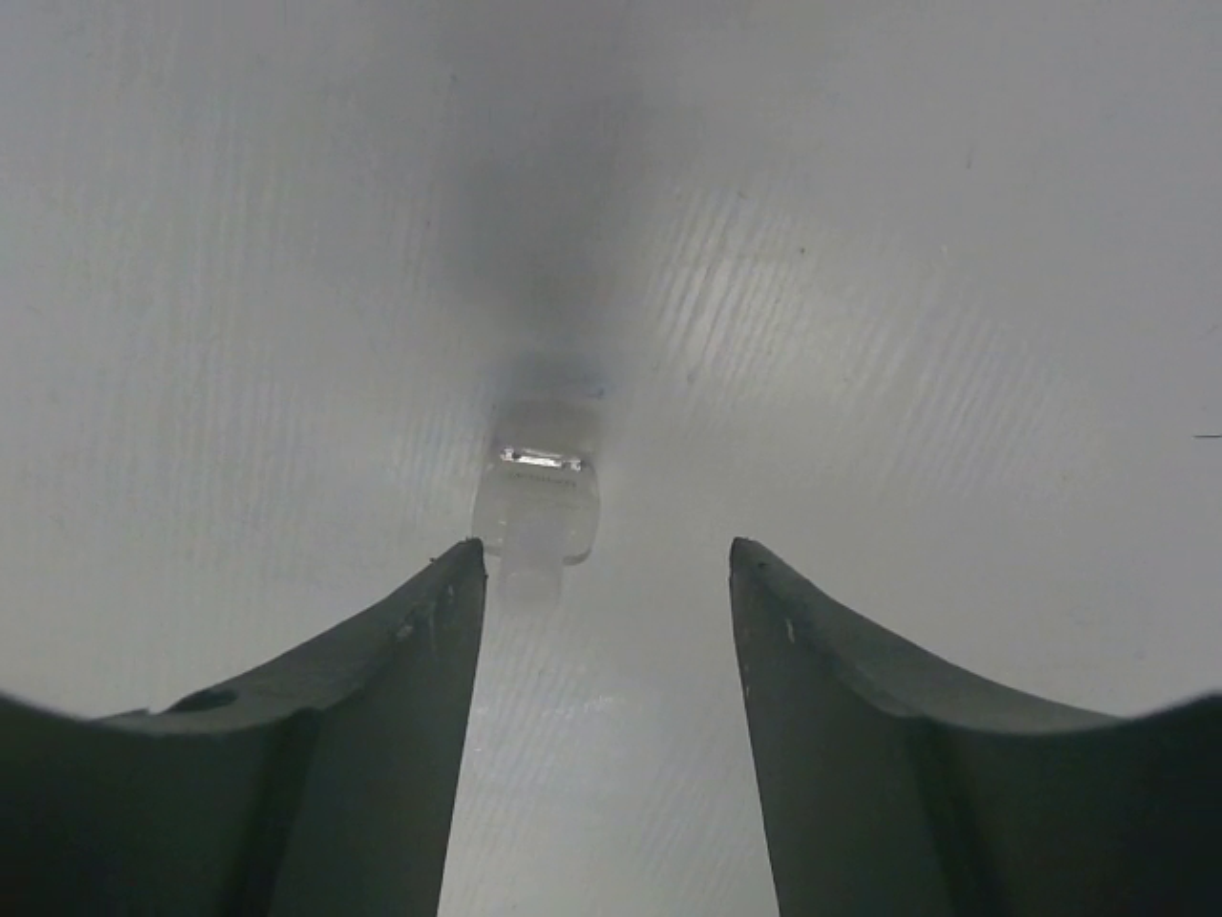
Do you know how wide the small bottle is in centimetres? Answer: About 3.9 cm
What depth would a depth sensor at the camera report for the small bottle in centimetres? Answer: About 24.0 cm
